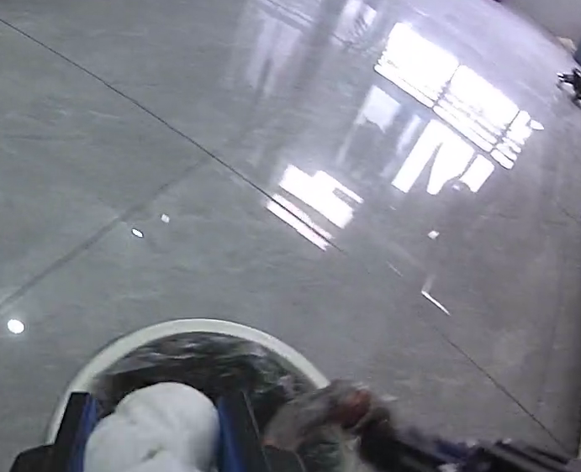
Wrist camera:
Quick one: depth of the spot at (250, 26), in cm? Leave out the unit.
141.2

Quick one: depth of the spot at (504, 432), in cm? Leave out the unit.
83.0

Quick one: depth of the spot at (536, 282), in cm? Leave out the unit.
115.2

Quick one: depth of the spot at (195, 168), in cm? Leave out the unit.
93.6

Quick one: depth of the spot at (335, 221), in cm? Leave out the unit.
98.7

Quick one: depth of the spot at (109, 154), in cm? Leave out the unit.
87.8

